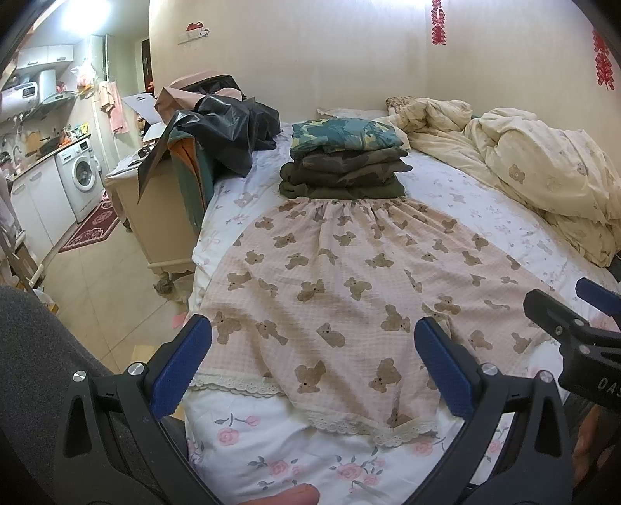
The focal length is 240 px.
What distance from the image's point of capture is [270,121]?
3.511 feet

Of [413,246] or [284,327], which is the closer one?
[284,327]

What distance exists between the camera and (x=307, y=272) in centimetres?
39.5

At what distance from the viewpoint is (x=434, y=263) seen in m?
0.397

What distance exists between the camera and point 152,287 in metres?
1.023

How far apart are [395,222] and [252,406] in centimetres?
47.6

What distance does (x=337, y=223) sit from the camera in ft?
1.652

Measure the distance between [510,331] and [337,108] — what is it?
69.28 inches

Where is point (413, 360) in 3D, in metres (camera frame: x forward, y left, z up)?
(0.259, -0.127, -0.137)

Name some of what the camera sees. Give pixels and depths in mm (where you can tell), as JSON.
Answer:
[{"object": "rumpled cream duvet", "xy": [543, 175]}, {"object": "bed", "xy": [271, 458]}, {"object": "washing machine", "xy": [81, 179]}, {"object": "pink bear-print pants", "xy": [349, 280], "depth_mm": 375}]

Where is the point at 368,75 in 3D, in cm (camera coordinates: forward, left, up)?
(142.8, -42.6, 133.4)

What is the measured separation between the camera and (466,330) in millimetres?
292

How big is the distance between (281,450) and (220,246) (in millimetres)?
371

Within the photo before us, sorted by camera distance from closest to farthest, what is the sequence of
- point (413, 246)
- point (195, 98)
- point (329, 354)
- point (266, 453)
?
point (266, 453) < point (329, 354) < point (413, 246) < point (195, 98)

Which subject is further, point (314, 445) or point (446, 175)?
point (446, 175)

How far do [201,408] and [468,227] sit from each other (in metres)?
0.625

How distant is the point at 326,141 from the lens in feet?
1.861

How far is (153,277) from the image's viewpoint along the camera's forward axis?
1079 mm
